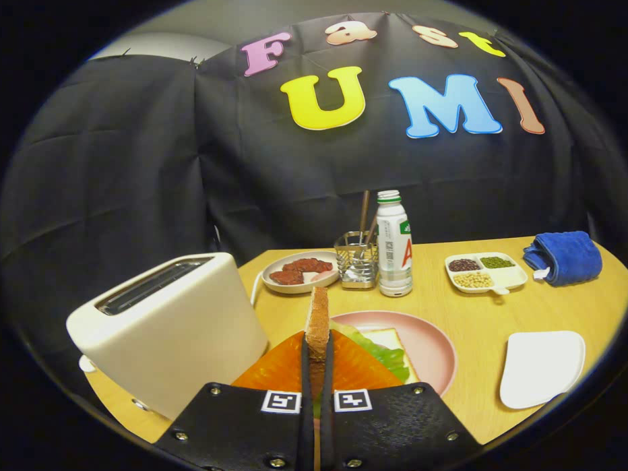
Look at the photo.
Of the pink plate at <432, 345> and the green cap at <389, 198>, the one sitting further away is the green cap.
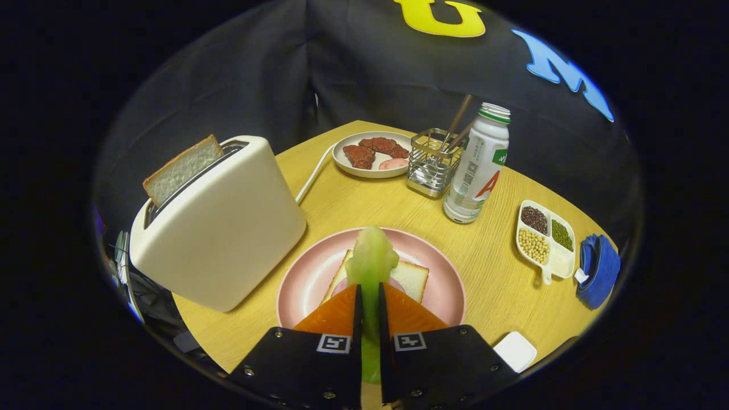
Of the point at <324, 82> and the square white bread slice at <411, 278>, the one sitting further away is the point at <324, 82>.
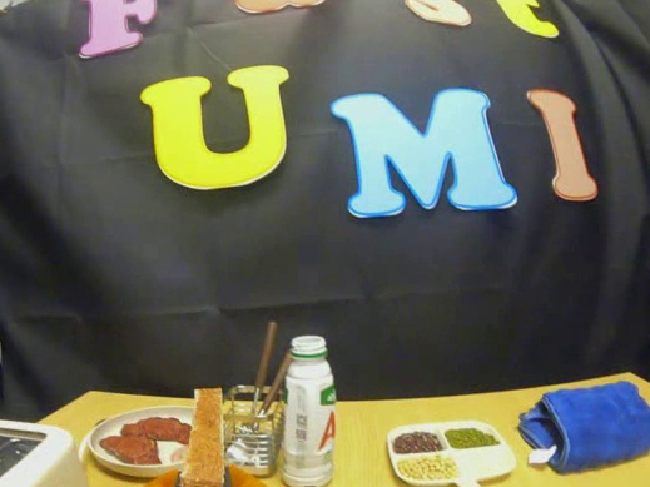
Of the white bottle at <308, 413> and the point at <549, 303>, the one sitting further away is the point at <549, 303>.
